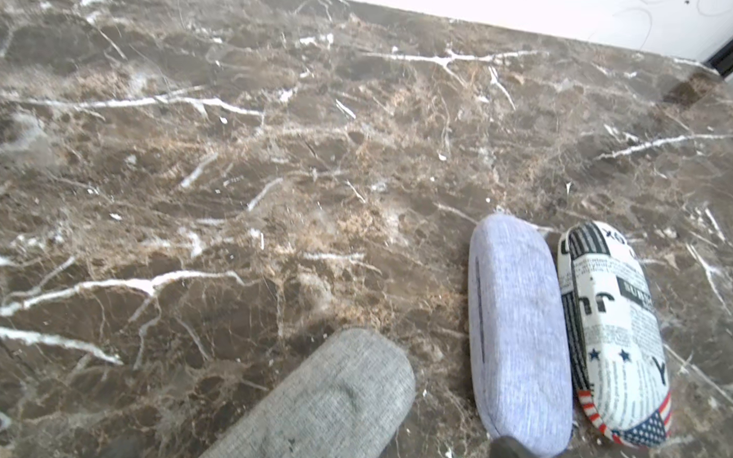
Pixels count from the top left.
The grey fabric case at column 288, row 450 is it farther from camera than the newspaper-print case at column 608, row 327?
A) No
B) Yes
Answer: A)
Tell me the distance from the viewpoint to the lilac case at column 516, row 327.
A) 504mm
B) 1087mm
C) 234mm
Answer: C)
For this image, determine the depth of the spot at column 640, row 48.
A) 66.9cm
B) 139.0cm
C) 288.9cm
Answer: A)
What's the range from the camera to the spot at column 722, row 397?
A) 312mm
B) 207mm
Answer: A)
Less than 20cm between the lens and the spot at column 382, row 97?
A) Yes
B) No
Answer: B)
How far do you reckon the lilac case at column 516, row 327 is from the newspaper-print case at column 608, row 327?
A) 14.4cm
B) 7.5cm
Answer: B)
